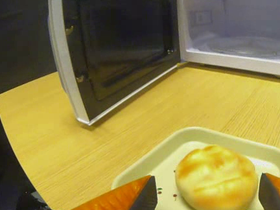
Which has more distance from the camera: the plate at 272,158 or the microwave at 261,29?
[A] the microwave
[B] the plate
[A]
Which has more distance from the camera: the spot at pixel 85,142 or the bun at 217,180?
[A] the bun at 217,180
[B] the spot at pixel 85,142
[B]
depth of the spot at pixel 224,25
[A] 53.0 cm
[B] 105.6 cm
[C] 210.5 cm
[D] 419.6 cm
[A]
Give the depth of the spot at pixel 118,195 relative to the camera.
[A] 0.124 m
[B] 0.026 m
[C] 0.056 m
[A]
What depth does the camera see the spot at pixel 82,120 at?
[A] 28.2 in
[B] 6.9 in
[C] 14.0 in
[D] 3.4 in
[C]
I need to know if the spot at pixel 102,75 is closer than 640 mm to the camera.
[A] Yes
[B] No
[A]
